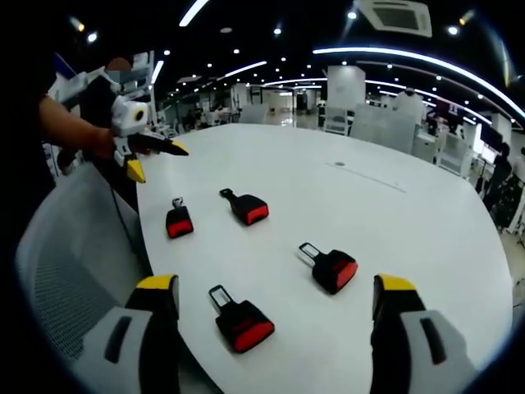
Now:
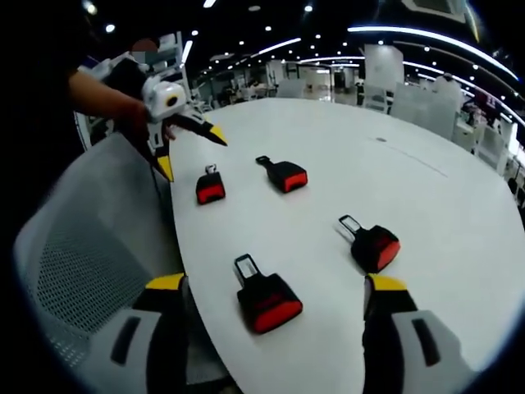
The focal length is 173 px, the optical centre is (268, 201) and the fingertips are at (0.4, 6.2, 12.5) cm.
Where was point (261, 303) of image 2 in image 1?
[238, 327]
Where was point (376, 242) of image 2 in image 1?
[333, 265]
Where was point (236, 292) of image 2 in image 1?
[214, 319]
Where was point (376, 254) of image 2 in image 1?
[335, 275]
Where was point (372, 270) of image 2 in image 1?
[333, 290]
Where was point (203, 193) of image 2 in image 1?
[173, 227]
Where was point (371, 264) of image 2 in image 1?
[331, 285]
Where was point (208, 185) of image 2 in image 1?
[177, 219]
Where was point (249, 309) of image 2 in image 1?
[228, 333]
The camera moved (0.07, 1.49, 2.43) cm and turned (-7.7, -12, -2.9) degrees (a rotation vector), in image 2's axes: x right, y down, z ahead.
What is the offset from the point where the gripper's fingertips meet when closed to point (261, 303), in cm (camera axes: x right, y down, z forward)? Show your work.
Match in image 1: (238, 327)
Lens distortion: too large to triangulate
Depth by eye ≈ 13.2 cm
Right of the camera ≈ -0.6 cm
Down from the camera ≈ 8.9 cm
From the fingertips = (right, down, depth) − fingertips = (-0.6, 8.9, 13.2) − (0.4, 6.2, 12.5) = (-1.0, 2.7, 0.7) cm
Would closing now pinch that exact spot? no
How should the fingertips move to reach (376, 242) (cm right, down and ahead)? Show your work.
Match in image 1: (333, 265)
Lens distortion: too large to triangulate
Depth by eye ≈ 15.9 cm
Right of the camera ≈ 11.8 cm
Down from the camera ≈ 4.5 cm
From the fingertips = (right, down, depth) − fingertips = (11.8, 4.5, 15.9) − (0.4, 6.2, 12.5) = (11.4, -1.7, 3.4) cm
Would closing now pinch that exact spot? no
